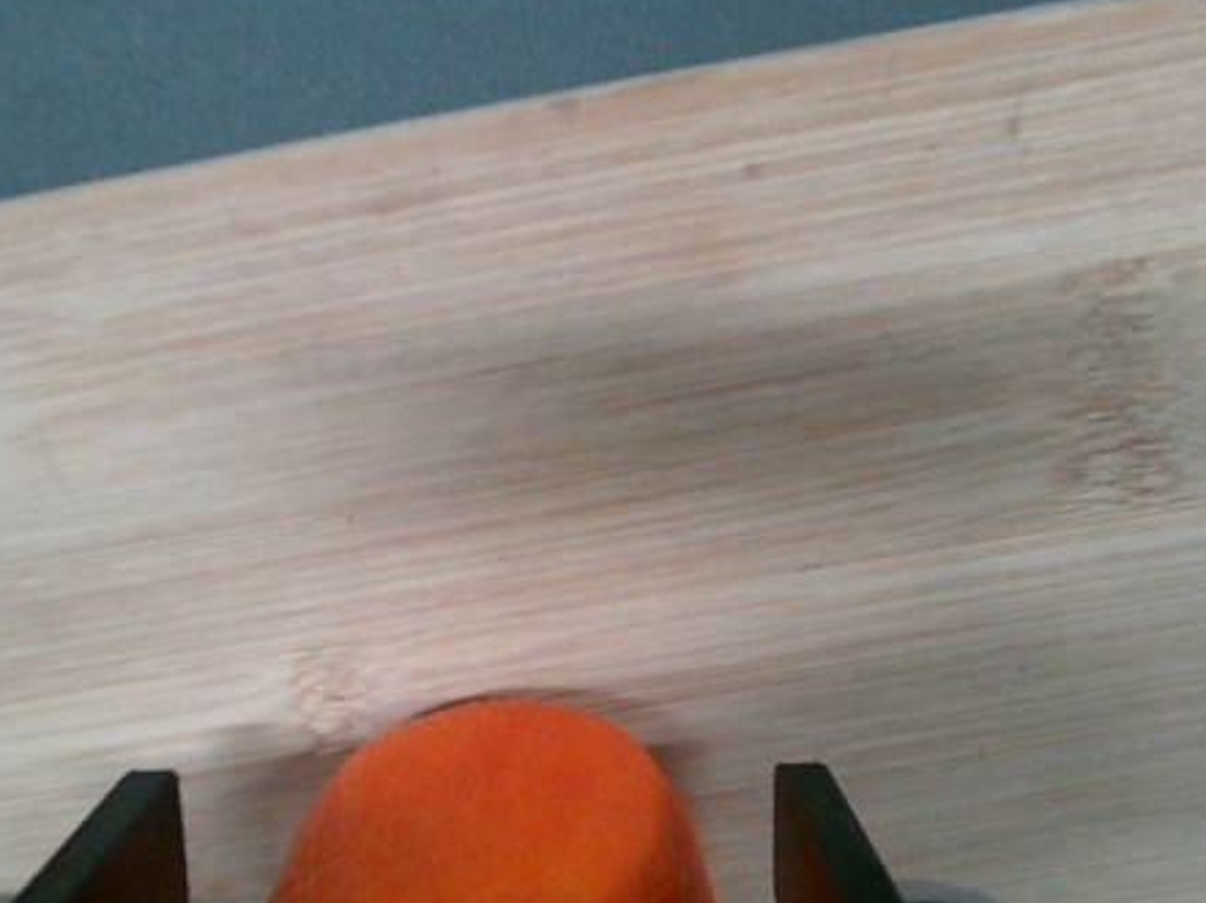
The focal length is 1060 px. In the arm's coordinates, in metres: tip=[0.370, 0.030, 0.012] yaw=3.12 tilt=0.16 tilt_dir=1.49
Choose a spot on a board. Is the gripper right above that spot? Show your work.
Board: pixel (761, 428)
Spot straight below the gripper: (485, 815)
Error right in the image ≈ 0.042 m
Error up in the image ≈ 0.064 m
Image right, in the arm's axes = (cos(yaw), sin(yaw)) = (cos(3.12), sin(3.12)) = (-1.000, 0.022)
Image up, in the arm's axes = (-sin(yaw), cos(yaw)) = (-0.022, -1.000)
Move = error right × image right + error up × image up = 0.042 × (-1.000, 0.022) + 0.064 × (-0.022, -1.000) = (-0.043, -0.063) m
Goal = tip + move = (0.370, 0.030) + (-0.043, -0.063) = (0.327, -0.033) m
Distance to move = √((-0.043)² + (-0.063)²) = 0.076 m
Lined up (within 0.02 m)? 0.076 ≥ 0.02, so no
